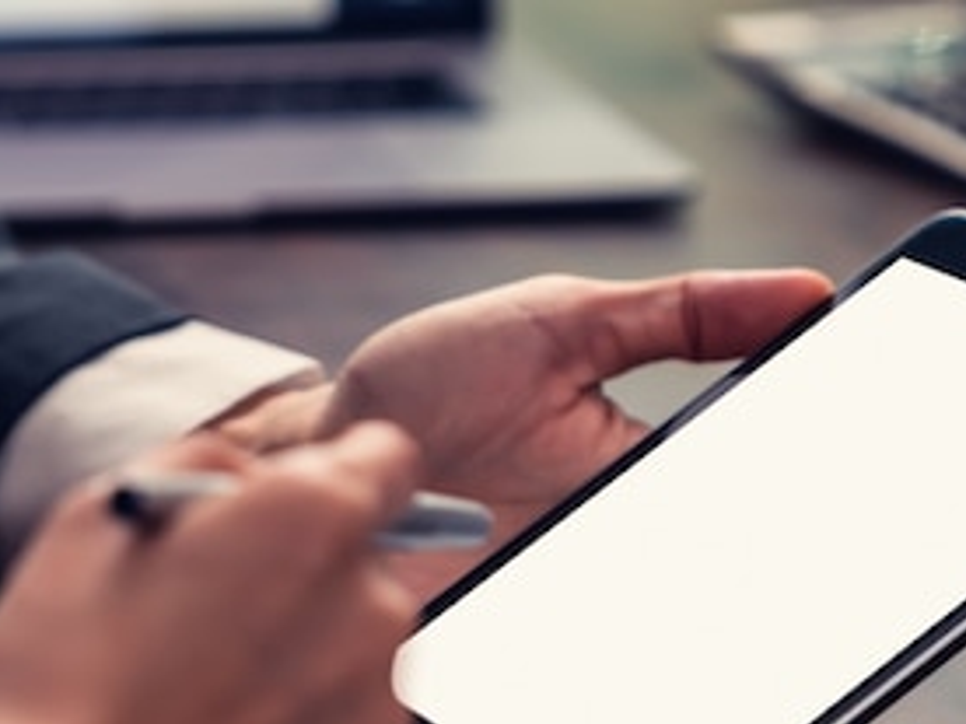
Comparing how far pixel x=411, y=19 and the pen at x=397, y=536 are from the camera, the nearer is the pen at x=397, y=536.
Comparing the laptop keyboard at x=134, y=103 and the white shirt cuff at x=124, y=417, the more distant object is the laptop keyboard.
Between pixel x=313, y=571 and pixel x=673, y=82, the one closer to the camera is pixel x=313, y=571.
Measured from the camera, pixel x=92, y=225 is 1.47 meters away.
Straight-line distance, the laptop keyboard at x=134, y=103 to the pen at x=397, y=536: 0.69 meters.
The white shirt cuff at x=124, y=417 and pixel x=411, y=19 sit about 0.49 meters from each other.
